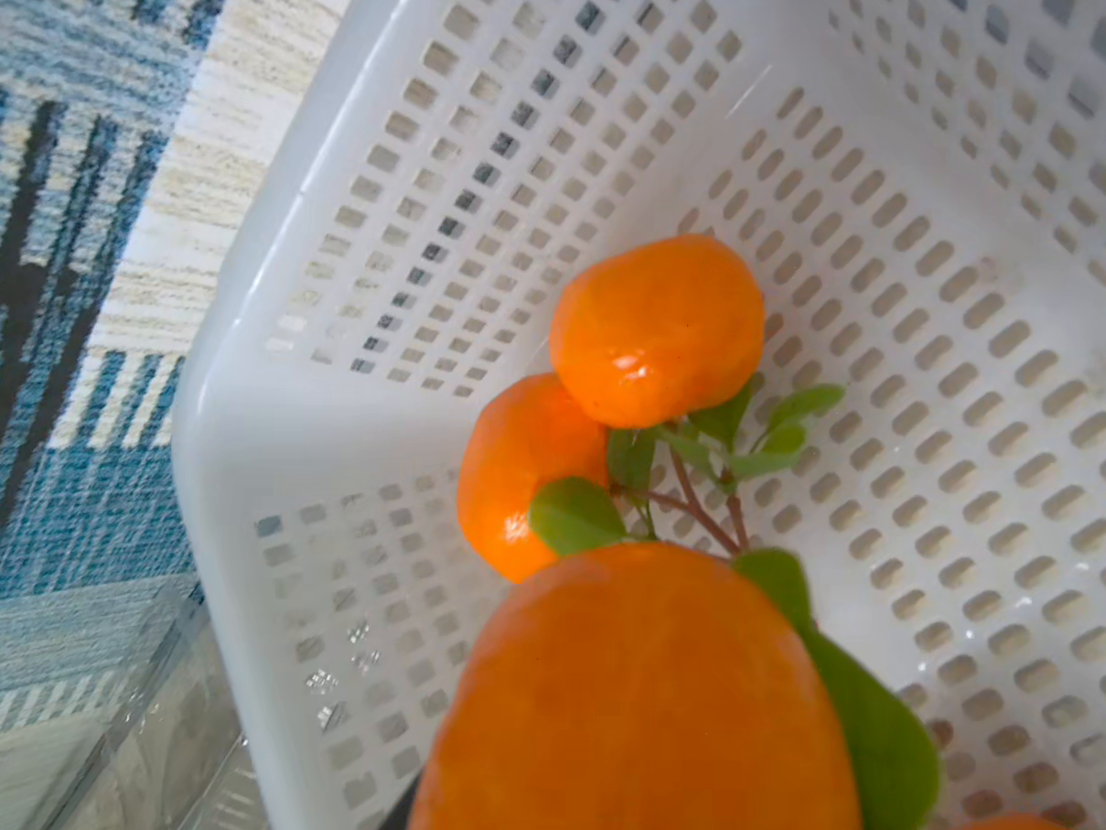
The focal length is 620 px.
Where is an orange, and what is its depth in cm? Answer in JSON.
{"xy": [657, 326], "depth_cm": 15.5}
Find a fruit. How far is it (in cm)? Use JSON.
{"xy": [535, 436], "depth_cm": 18.3}
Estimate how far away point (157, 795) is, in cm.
46.2
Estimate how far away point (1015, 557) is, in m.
0.161
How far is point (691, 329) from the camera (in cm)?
15.6
